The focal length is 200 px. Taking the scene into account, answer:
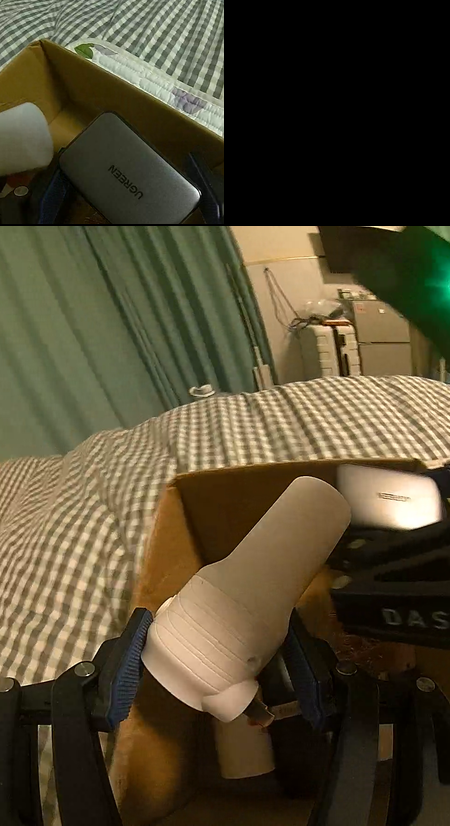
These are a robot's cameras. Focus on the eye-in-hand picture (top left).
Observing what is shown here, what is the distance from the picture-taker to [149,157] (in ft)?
0.278

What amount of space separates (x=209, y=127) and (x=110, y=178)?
0.162 m

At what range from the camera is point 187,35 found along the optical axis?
282 millimetres

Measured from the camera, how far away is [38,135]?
3.31 inches

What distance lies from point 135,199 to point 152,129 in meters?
0.073

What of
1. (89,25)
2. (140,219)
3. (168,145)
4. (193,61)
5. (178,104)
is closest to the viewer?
(140,219)

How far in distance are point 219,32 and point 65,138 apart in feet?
0.921

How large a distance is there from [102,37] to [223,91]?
184 millimetres

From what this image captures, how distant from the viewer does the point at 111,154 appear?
8.8 cm

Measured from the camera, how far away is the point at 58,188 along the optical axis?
0.090m

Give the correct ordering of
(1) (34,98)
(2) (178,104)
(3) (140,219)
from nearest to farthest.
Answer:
(3) (140,219) < (1) (34,98) < (2) (178,104)

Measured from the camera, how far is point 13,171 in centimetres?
8.7

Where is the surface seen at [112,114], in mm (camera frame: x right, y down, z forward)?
(0, 1, 93)

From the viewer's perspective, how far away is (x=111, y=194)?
83mm

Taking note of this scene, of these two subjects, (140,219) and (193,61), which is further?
(193,61)

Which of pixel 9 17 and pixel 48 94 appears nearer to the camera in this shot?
pixel 48 94

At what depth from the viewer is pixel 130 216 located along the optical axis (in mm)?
79

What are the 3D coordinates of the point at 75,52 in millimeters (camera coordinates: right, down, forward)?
(-51, -81, 262)

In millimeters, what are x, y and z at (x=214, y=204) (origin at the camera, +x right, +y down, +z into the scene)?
(42, 40, 69)

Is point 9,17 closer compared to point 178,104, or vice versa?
point 178,104

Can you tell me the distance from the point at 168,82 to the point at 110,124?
0.170 meters

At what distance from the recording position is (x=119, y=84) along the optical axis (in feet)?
0.438

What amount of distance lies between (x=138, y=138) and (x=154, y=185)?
0.022m
